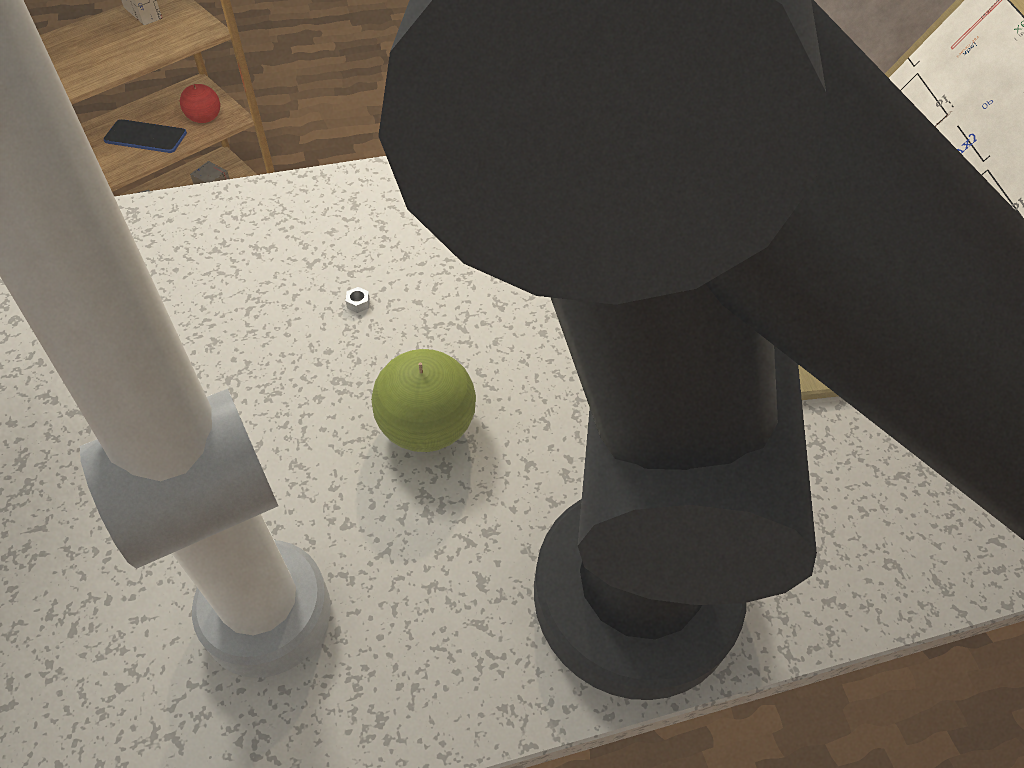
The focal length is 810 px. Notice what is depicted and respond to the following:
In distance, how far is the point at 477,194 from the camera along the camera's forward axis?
0.216m

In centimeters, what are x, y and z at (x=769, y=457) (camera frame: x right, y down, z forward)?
(11.3, 3.2, 35.8)

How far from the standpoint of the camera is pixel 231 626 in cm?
50.8

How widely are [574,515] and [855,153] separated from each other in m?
0.386

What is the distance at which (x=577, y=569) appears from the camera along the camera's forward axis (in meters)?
0.548

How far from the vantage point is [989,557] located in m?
0.601

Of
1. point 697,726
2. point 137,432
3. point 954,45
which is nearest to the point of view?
point 137,432

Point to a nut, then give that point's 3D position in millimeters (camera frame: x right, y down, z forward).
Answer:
(356, 295), at (-139, -79, 725)

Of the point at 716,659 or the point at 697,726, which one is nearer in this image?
the point at 716,659

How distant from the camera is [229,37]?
5.240 feet

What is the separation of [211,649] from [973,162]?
726 mm

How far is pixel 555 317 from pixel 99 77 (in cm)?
122.4

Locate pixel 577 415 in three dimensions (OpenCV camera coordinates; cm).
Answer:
(5.3, 2.6, 66.3)

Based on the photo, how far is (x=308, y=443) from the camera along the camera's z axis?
640 mm

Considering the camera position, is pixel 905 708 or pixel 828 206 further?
pixel 905 708

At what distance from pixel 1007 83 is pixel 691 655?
1.851 feet

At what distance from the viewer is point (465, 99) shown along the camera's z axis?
19.3 cm

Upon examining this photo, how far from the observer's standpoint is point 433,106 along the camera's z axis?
19.6 cm
